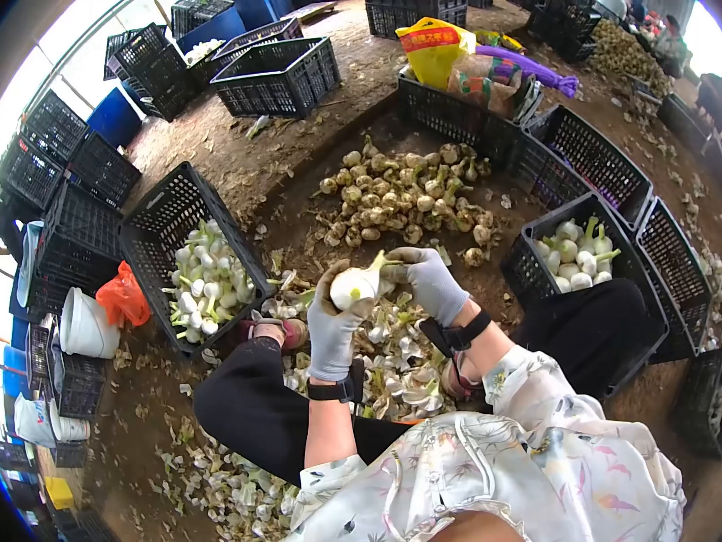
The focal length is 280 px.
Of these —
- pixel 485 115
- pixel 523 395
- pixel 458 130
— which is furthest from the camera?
pixel 458 130

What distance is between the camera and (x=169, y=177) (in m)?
0.567

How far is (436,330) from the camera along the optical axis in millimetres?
398

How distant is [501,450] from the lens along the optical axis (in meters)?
0.205

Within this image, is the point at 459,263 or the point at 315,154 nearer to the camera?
the point at 459,263

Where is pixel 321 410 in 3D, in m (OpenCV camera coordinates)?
(-0.056, 0.190, 0.344)

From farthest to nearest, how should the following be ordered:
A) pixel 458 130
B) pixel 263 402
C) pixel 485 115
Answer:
pixel 458 130
pixel 485 115
pixel 263 402

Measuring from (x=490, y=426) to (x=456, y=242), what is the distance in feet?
1.997

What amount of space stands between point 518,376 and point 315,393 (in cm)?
26.9

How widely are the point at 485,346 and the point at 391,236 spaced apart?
0.592 m

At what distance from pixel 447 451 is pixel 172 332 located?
0.688 m

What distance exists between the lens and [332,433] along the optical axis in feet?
1.087

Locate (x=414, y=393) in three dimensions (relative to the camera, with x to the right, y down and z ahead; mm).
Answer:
(125, 290, 603)

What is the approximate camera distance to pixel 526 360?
299mm

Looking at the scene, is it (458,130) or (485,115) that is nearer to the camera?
(485,115)

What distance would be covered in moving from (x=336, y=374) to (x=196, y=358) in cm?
71.6

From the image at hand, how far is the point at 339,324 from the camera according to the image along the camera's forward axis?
344 millimetres

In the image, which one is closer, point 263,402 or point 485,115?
point 263,402

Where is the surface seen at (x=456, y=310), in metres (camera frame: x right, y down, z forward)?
(0.123, 0.051, 0.344)

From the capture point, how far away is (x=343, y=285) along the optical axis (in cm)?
37.0

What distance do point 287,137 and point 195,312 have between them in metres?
0.666

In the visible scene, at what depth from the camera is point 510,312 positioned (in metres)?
0.691

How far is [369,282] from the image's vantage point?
14.61 inches
